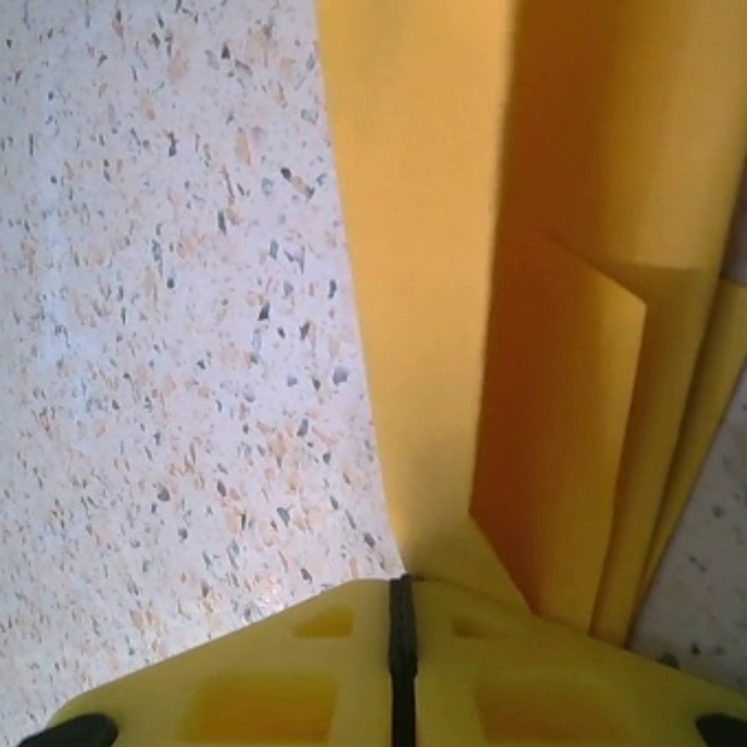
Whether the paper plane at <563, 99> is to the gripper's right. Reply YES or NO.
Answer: YES
